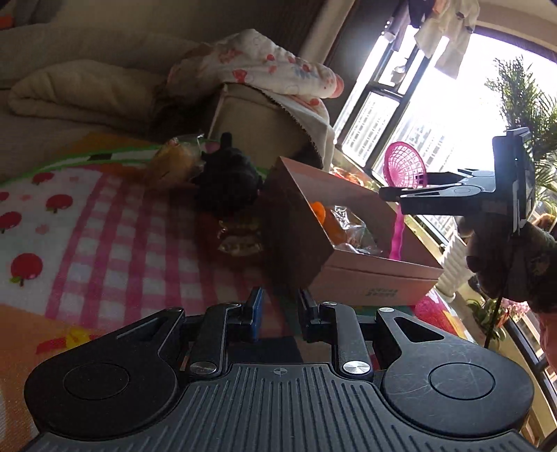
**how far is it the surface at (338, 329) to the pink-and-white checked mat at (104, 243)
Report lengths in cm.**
19.8 centimeters

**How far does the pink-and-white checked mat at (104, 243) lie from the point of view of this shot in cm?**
18.5 centimeters

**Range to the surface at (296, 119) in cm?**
43.8 centimeters

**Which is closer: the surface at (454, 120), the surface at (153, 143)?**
the surface at (153, 143)

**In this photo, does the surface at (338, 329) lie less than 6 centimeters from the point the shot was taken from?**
nope

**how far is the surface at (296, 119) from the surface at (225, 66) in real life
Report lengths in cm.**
19.1 centimeters

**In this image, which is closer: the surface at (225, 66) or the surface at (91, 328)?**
the surface at (91, 328)

